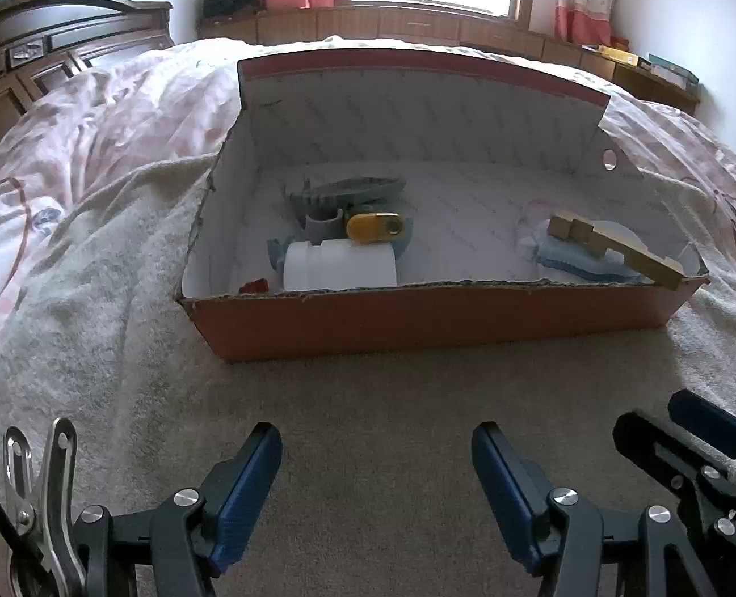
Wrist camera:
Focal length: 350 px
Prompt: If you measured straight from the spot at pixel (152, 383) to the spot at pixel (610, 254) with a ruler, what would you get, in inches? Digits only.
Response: 9.5

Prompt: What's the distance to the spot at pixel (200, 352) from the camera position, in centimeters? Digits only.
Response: 15.8

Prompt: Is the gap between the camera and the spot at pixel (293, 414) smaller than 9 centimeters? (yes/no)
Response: No.

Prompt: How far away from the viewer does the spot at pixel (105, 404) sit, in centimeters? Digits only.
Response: 13.2

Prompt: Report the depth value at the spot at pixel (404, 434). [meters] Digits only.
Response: 0.137

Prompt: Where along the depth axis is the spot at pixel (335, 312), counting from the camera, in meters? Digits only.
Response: 0.128

